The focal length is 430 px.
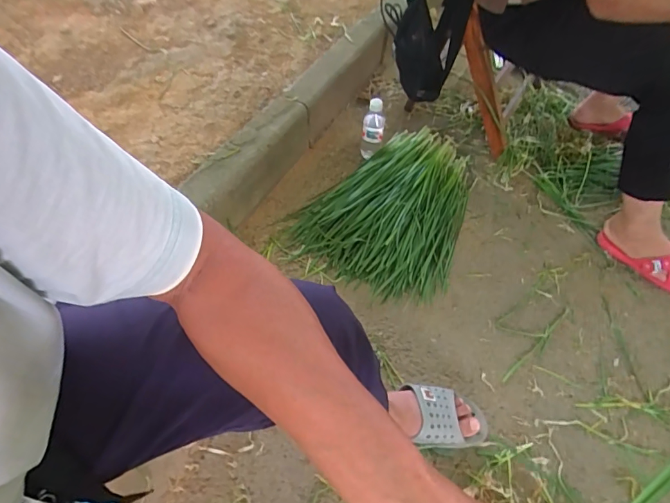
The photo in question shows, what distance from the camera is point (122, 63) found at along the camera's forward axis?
121.2cm

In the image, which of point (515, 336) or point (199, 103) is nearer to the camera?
point (515, 336)

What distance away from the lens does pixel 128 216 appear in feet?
0.856

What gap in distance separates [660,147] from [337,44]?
0.885 m

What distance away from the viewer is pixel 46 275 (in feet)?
0.803

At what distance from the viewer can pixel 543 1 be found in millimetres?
873

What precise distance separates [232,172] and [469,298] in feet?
1.975

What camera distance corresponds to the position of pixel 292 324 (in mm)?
303

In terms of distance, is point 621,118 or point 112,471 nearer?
point 112,471

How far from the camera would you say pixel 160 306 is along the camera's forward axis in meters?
0.384

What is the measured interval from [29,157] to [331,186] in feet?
3.014

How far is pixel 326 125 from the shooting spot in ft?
3.982

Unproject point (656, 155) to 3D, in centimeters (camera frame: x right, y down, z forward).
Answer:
(63.4, -18.9, 84.0)

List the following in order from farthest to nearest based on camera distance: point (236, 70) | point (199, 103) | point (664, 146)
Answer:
point (236, 70)
point (199, 103)
point (664, 146)

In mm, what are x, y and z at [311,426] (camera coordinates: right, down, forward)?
(-15, 115, 278)

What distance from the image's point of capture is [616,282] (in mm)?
981

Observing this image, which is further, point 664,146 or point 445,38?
point 445,38

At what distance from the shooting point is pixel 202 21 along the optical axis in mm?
1383

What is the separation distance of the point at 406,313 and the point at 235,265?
25.57 inches

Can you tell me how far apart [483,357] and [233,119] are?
829mm

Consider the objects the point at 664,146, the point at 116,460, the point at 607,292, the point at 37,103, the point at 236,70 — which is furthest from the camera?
the point at 236,70

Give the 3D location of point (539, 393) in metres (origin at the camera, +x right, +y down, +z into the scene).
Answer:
(0.397, 0.276, 0.824)

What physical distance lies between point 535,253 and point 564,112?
1.755 ft
